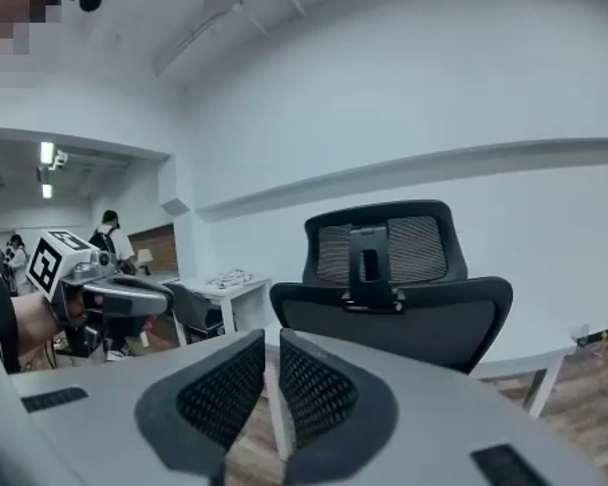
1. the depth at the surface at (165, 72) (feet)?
4.9
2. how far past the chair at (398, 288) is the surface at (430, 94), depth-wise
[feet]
2.2
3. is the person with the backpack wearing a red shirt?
No, the shirt is white.
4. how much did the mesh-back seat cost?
Can't tell from the photo.
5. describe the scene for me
It's a wrist or gripper view of a white-walled room, with dark textured gripper fingers at the bottom and a mesh-backed chair just ahead. A white table with small items on it stands by the wall. On the left there's an arm with a marker-covered device, and people are further back through a wide opening.
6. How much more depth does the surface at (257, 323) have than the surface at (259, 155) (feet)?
1.2
